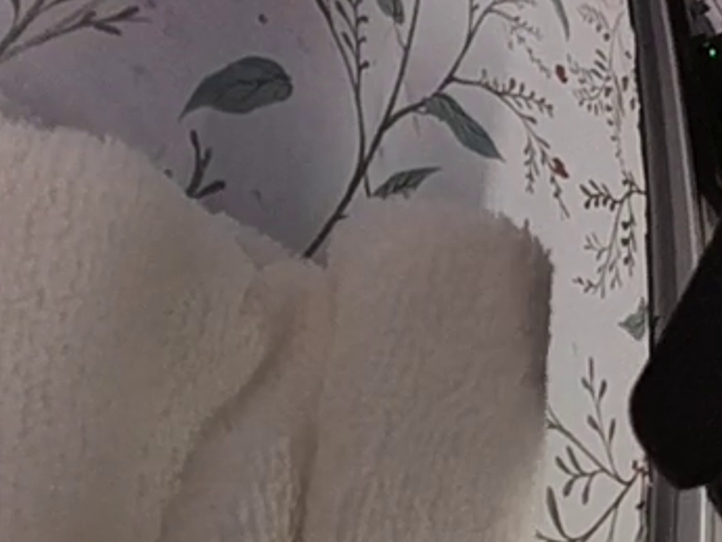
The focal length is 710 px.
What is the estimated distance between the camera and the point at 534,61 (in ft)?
0.70

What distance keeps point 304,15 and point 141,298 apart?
0.261ft

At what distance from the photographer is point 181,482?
0.278 ft

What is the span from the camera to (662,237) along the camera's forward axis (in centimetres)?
25.7

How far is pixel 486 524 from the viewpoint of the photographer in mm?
83

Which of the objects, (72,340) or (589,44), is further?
(589,44)

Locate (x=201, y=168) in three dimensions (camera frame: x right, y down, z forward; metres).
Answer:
(-0.025, -0.017, 0.112)

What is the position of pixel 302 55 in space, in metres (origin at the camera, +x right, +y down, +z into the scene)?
(-0.012, -0.043, 0.137)

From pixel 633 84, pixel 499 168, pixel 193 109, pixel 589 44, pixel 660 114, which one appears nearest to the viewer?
pixel 193 109

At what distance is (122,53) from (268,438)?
0.07 m

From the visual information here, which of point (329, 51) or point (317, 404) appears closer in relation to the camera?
point (317, 404)

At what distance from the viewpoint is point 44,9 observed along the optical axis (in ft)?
0.32

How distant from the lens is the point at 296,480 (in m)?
0.08

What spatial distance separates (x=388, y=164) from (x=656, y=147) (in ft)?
0.61

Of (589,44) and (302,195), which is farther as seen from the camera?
(589,44)

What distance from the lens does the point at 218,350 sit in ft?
0.30

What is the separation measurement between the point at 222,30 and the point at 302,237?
4.1cm

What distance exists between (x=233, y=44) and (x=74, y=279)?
6.2cm

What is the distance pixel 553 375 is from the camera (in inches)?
6.67

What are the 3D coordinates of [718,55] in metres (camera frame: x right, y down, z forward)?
(0.199, -0.126, 0.356)

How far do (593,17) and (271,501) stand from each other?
0.839ft

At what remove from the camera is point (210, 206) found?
0.11 meters

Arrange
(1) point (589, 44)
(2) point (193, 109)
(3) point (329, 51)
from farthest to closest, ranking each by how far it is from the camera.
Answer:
(1) point (589, 44) → (3) point (329, 51) → (2) point (193, 109)
